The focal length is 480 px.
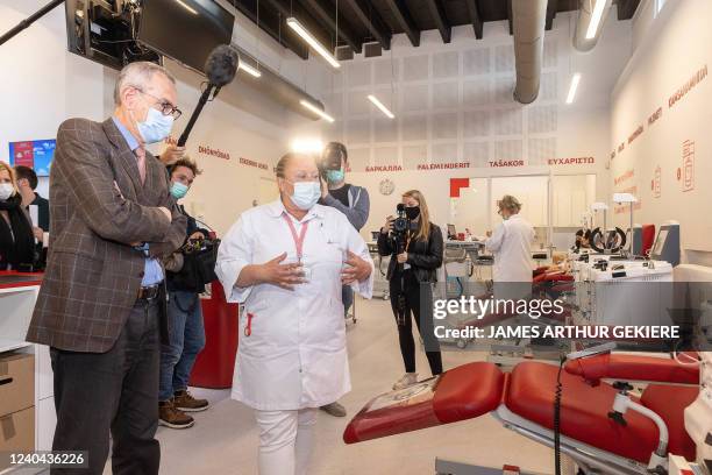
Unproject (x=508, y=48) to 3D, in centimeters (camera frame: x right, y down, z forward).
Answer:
(325, -402, 1011)

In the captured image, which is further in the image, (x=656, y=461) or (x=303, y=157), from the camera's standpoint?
(x=303, y=157)

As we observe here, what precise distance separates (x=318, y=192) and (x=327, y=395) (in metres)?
0.80

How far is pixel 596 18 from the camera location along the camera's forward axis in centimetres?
559

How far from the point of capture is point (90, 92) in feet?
14.8

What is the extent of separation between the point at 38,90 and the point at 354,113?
24.7 ft

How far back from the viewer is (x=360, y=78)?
1112 cm

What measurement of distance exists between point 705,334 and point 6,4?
19.4ft

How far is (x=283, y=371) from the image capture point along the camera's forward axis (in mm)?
1774

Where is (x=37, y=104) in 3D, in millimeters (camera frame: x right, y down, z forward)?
(-2968, -1242, 4434)

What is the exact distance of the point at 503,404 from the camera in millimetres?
1683

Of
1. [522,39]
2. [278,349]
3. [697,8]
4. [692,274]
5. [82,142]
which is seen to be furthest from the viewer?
[522,39]

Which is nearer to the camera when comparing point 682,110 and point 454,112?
point 682,110

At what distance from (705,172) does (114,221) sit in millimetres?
4678

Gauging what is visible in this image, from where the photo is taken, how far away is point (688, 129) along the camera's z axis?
464cm

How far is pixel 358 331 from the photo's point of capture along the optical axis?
5.94m

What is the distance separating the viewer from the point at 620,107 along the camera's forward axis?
8.34m

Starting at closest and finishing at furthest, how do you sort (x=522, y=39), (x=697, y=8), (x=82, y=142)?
1. (x=82, y=142)
2. (x=697, y=8)
3. (x=522, y=39)

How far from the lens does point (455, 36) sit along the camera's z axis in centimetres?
1050

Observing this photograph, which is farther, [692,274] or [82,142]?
[692,274]

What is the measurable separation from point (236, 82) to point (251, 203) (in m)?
2.39

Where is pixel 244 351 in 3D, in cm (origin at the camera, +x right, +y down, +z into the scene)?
(-43, 44, 185)

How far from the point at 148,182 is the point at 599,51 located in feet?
33.9
